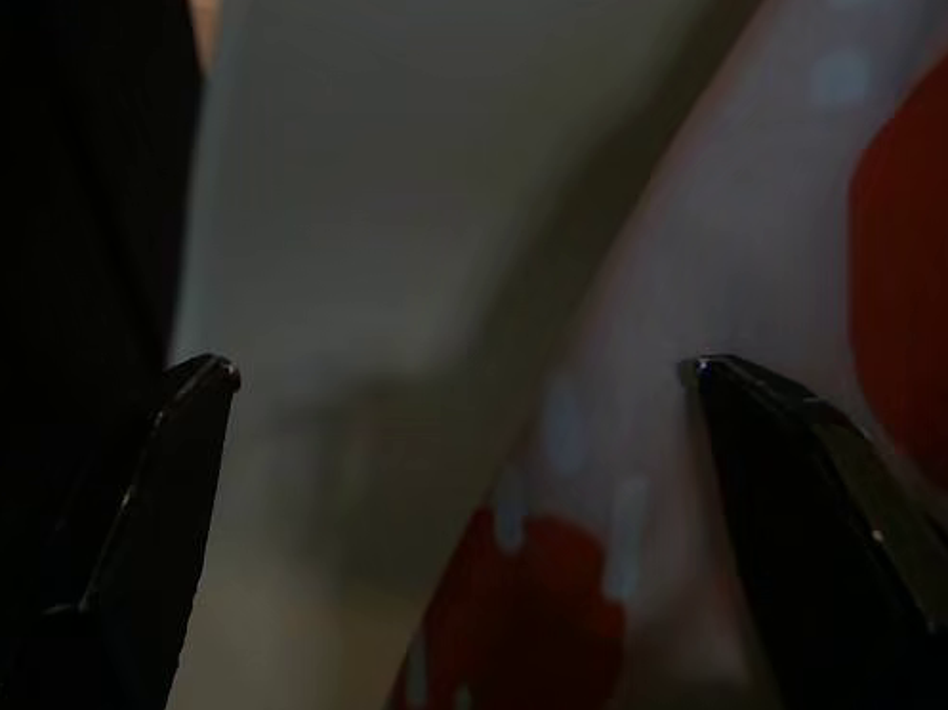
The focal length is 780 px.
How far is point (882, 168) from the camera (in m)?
0.113
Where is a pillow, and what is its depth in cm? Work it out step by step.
Location: (866, 228)
Opposite edges: (932, 67), (932, 481)
Apparent size = 481 - 67 = 414 px
Real size: about 5.9 cm
Depth = focal length * real size / apparent size = 780 * 5.9 / 414 = 11.1 cm
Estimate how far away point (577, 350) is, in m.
0.110
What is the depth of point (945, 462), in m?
0.101
